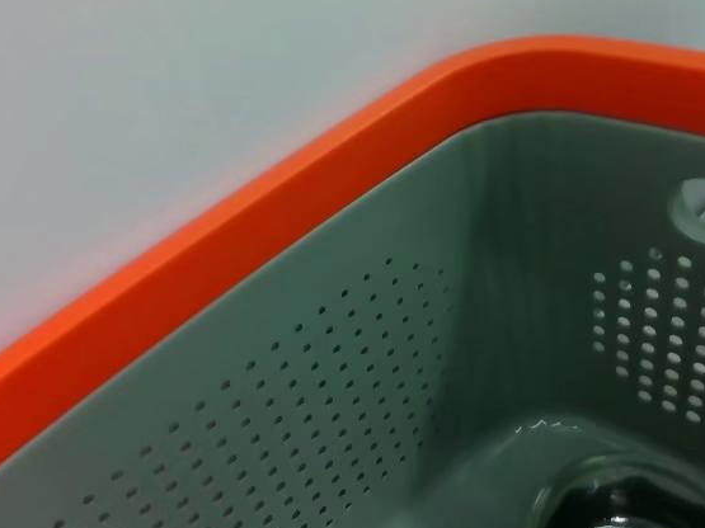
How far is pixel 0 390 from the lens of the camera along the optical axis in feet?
0.648

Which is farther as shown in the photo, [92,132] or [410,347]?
[410,347]

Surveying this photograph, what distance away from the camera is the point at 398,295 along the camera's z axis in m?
0.276

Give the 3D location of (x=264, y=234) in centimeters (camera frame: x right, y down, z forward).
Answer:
(-2.6, -0.9, 22.9)

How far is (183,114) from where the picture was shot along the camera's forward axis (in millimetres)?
205

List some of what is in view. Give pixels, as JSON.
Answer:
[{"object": "glass cup", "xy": [626, 526]}]

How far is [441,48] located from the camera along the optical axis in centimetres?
25.5

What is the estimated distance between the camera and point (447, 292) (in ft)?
0.956

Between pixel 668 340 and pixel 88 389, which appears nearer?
pixel 88 389

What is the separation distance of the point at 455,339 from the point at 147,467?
0.129 metres

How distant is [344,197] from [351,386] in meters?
0.079

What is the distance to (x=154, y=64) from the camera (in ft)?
0.636

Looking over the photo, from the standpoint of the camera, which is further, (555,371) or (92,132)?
(555,371)

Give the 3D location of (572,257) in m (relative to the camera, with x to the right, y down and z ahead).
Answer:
(0.082, -0.003, 0.289)

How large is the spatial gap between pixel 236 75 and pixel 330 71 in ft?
0.106

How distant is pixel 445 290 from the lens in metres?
0.290

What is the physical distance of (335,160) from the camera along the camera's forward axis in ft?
0.766

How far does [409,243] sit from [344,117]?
52mm
